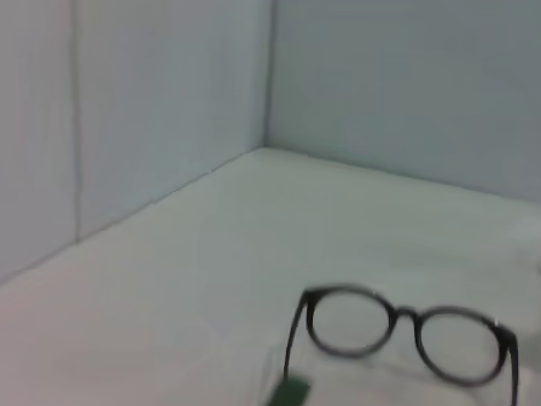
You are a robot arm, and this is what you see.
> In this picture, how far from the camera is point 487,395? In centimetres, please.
49.2 cm.
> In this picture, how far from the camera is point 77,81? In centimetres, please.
59.4 cm.
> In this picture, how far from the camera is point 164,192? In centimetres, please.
76.6 cm.
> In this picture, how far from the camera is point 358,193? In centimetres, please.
84.0 cm.
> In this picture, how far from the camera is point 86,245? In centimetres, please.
64.5 cm.
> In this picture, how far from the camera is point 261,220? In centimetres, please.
73.8 cm.
